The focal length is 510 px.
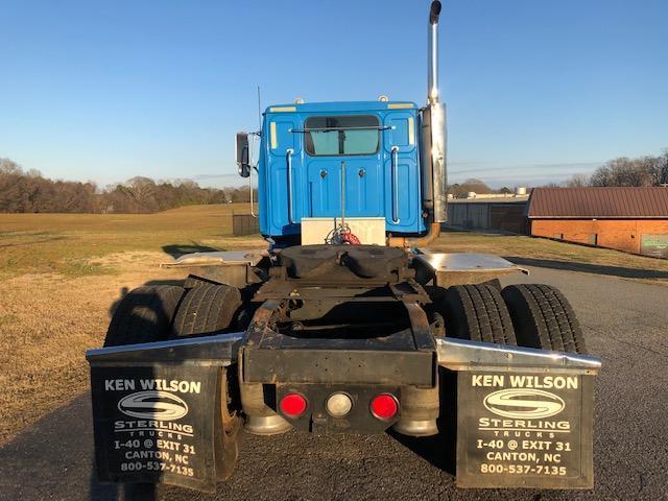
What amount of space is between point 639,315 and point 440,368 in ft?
22.5

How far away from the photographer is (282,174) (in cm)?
573

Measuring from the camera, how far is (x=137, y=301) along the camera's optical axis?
3559 mm

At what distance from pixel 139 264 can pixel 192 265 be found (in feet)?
39.9

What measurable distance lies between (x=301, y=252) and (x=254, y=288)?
68 centimetres

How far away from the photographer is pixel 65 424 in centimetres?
401

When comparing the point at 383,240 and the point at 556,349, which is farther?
the point at 383,240

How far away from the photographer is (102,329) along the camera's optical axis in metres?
7.16

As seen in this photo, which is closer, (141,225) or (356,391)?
(356,391)

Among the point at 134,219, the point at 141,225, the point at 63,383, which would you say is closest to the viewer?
the point at 63,383

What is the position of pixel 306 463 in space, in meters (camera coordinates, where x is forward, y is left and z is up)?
(3.38, 0.18, -1.41)

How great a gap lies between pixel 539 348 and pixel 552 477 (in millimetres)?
758

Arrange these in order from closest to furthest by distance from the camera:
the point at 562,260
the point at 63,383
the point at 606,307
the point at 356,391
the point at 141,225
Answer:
the point at 356,391 → the point at 63,383 → the point at 606,307 → the point at 562,260 → the point at 141,225

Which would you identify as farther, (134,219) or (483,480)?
(134,219)

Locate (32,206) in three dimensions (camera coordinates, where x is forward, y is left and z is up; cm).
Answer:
(7612, 4473, 659)

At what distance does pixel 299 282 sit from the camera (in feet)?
12.7

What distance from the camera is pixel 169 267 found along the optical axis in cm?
448

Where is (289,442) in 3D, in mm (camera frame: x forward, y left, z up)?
(3738, 324, -1397)

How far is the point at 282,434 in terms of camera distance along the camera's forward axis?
12.7 ft

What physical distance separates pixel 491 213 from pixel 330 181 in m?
42.8

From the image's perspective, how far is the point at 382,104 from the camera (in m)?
5.58

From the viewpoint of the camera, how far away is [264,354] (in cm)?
248

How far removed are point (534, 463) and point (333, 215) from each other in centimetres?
342
